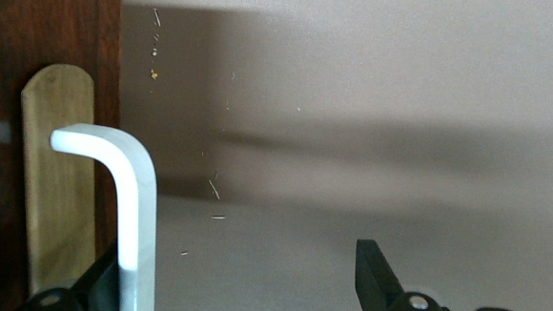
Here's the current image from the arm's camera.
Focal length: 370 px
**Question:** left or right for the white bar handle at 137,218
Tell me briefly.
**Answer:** From what I can see, left.

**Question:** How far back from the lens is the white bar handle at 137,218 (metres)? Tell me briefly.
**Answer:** Its depth is about 0.122 m.

